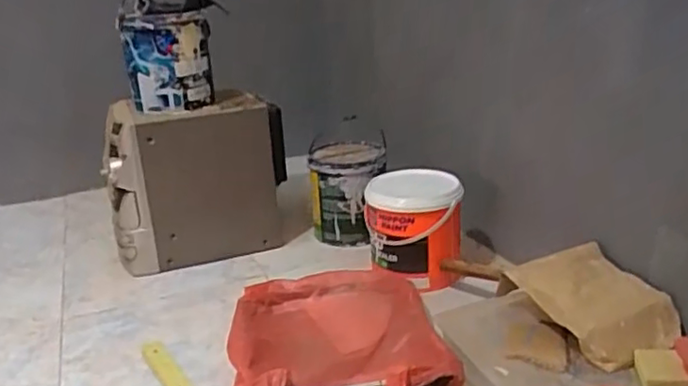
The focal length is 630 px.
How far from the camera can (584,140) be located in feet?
3.59

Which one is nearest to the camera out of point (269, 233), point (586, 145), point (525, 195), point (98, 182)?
point (586, 145)

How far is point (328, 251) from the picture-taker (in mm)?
1468

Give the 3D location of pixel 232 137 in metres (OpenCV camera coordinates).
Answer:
(-0.242, -0.120, 1.373)

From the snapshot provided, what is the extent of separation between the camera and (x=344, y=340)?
3.803 feet

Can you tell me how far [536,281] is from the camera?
0.96 m

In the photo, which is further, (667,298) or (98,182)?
(98,182)

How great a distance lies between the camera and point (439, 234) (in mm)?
1164

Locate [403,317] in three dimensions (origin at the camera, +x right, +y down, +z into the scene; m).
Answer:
(0.099, 0.207, 1.048)

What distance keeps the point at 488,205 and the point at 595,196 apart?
9.35 inches

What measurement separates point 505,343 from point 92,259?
98.0 cm

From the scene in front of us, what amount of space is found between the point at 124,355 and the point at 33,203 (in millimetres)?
962

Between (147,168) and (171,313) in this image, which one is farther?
(147,168)

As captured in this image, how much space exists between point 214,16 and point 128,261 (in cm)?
60.5

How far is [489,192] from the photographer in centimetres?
131.9

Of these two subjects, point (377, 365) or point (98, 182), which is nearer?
point (377, 365)

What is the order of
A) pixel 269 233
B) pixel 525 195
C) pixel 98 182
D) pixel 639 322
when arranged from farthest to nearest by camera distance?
pixel 98 182 → pixel 269 233 → pixel 525 195 → pixel 639 322

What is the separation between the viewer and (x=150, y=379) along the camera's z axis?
3.319 feet

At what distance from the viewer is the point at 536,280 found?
0.97 m

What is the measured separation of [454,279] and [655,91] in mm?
477

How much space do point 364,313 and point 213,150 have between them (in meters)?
0.50

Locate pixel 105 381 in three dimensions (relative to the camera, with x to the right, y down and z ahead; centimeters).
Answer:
(-38.5, 30.4, 101.9)

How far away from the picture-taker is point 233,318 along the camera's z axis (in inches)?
42.95
